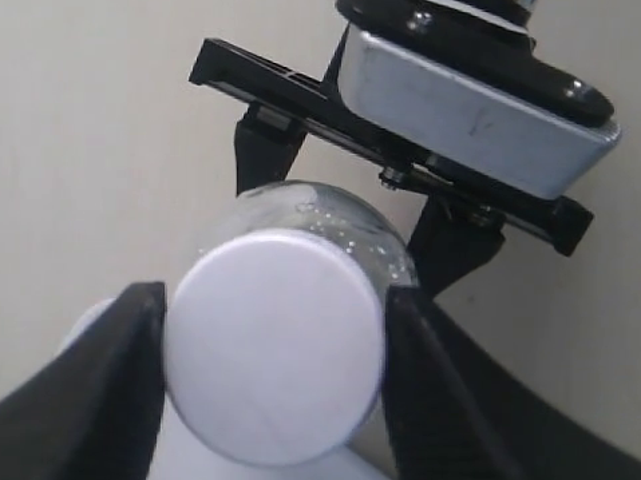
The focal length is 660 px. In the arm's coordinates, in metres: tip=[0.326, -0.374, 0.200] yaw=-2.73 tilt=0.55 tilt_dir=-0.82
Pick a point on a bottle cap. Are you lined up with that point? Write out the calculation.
Bottle cap: at (279, 349)
Going straight down, the gripper lands at: (283, 334)
Error right in the image ≈ 0.002 m
Error up in the image ≈ -0.001 m
Image right, in the arm's axes = (cos(yaw), sin(yaw)) = (cos(-2.73), sin(-2.73)) = (-0.916, -0.400)
Image up, in the arm's axes = (-sin(yaw), cos(yaw)) = (0.400, -0.916)
Move = error right × image right + error up × image up = 0.002 × (-0.916, -0.400) + (-0.001) × (0.400, -0.916) = (-0.002, 0.000) m
New position = tip + move = (0.326, -0.374) + (-0.002, 0.000) = (0.324, -0.374) m
Length of the move = √((-0.002)² + 0.000²) = 0.002 m
Lined up (within 0.02 m)? 0.002 < 0.02, so yes
